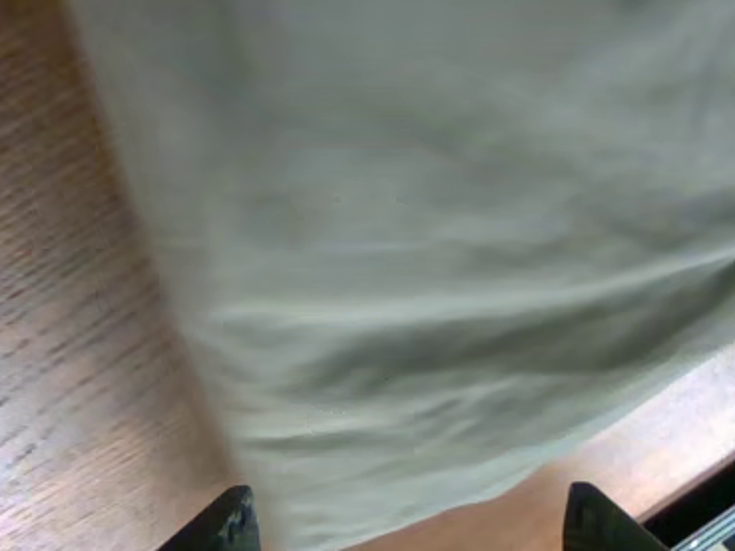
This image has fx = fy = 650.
Question: camera to the spot at pixel (624, 38) distance pls
A. 24.4 cm
B. 14.4 cm
Answer: B

Question: camera to the cloth at pixel (494, 189) distance pls
A. 4.7 cm
B. 15.8 cm
C. 8.6 cm
D. 28.8 cm
Answer: B

Question: camera to the spot at pixel (682, 325) distance pls
A. 22.8 cm
B. 42.5 cm
Answer: A

Question: camera to the spot at pixel (72, 365) distance pls
A. 14.8 cm
B. 68.7 cm
C. 148.0 cm
D. 31.9 cm
Answer: A

Question: camera to the spot at pixel (289, 416) distance pls
A. 27.7 cm
B. 42.7 cm
C. 66.0 cm
D. 18.0 cm
Answer: D

Question: camera to the spot at pixel (453, 245) distance pls
A. 47.9 cm
B. 27.9 cm
C. 82.0 cm
D. 16.3 cm
Answer: D

Question: distance camera the spot at pixel (2, 323)
A. 9.2 cm
B. 19.9 cm
C. 6.3 cm
D. 13.5 cm
Answer: D

Question: Where along the depth axis is the spot at pixel (267, 140), counting from the camera?
A. 18.3 cm
B. 13.0 cm
Answer: B

